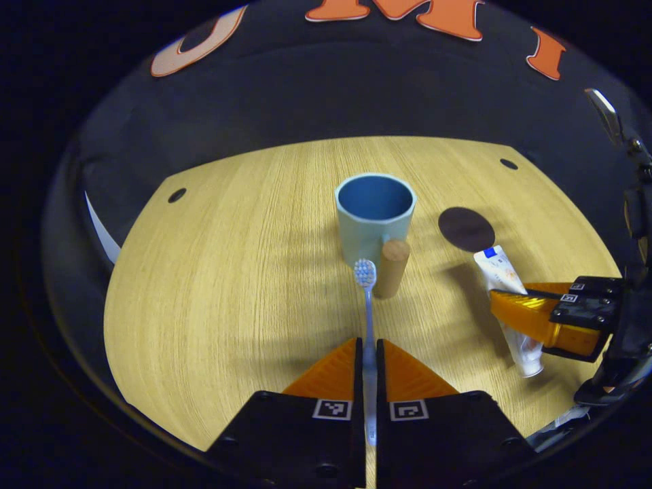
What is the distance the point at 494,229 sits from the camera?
9.17 inches

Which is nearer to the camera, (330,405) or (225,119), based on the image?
(330,405)

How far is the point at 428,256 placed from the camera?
22.0 centimetres

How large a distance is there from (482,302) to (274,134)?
51.3cm

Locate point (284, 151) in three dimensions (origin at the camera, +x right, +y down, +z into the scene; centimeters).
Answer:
(-9.8, -22.4, 42.7)

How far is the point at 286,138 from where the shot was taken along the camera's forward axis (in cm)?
43.5

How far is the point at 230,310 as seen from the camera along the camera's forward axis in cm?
20.9

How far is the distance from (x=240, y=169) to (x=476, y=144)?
57.1 cm

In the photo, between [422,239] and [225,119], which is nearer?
[422,239]

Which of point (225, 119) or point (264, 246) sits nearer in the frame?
point (264, 246)

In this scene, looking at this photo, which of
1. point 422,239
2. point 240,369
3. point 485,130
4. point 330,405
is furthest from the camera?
point 485,130

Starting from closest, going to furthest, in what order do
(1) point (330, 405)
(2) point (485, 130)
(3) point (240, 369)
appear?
1. (1) point (330, 405)
2. (3) point (240, 369)
3. (2) point (485, 130)

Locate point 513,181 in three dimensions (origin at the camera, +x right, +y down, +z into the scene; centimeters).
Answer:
(37.1, -15.3, 30.3)

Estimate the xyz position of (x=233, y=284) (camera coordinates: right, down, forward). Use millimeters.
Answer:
(-108, 50, 230)

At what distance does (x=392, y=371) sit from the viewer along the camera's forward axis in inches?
3.31

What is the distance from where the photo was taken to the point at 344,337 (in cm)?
17.9

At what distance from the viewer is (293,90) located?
0.332m

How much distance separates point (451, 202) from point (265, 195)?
0.284 meters

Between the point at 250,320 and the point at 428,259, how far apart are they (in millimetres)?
203

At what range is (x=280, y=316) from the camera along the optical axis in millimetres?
200

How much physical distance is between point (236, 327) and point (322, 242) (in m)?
0.145

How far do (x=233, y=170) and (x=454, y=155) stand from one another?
0.470m

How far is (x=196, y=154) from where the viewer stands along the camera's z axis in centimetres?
43.1
